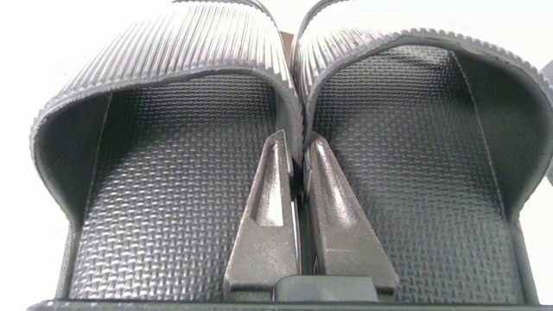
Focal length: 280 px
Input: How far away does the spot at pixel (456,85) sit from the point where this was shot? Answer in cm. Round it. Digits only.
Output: 16
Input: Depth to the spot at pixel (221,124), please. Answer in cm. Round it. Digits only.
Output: 15
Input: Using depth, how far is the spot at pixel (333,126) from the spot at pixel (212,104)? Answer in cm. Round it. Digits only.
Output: 6
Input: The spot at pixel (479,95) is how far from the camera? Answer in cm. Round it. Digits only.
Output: 15
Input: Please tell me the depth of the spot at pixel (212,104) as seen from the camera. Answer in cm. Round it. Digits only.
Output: 15
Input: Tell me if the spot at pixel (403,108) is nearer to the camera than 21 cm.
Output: yep
